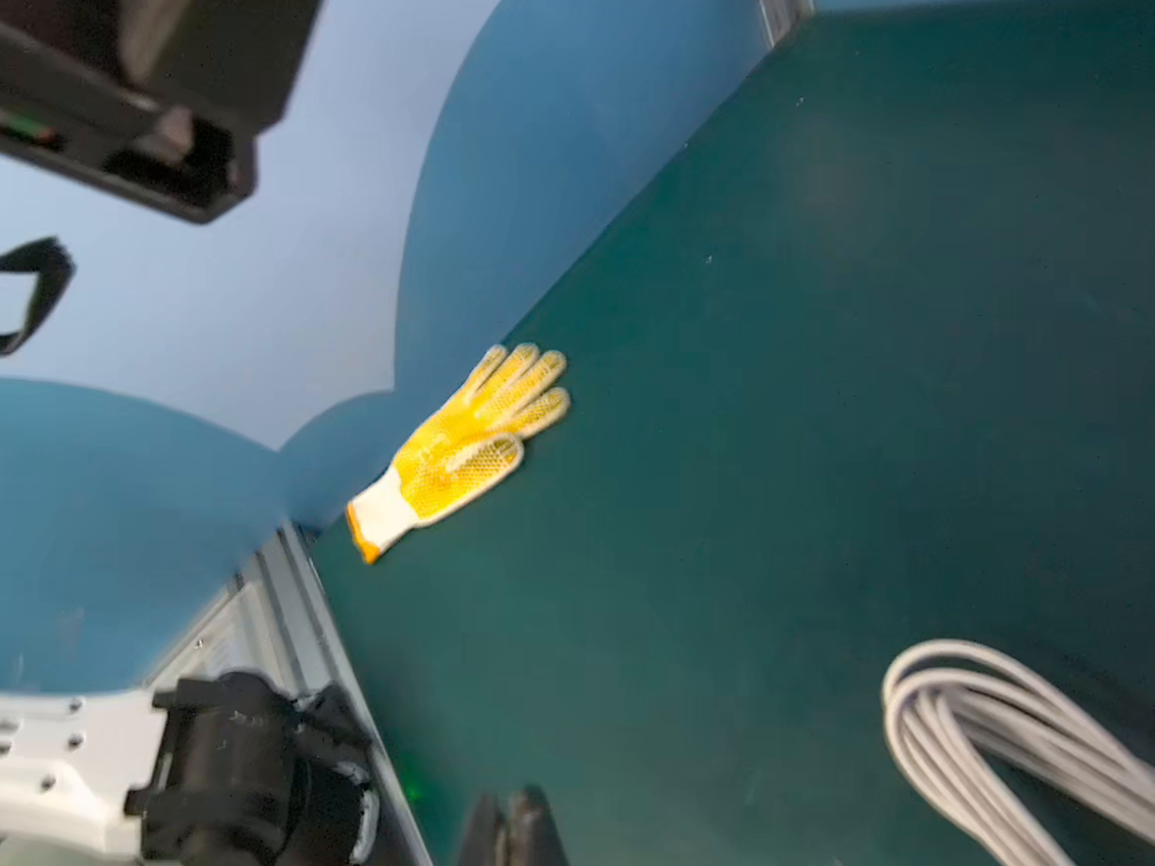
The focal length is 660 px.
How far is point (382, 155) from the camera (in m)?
0.57
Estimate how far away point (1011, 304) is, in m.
0.38
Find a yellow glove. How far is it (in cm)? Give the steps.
Pixel: (464, 448)
Edges: (365, 558), (556, 351)
Apparent size = √((556 - 365)² + (558 - 351)²) = 282 px
True size ≈ 23.9 cm
Depth = focal length · true size / apparent size = 660 · 23.9 / 282 = 55.9 cm
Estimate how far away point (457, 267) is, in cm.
64.2
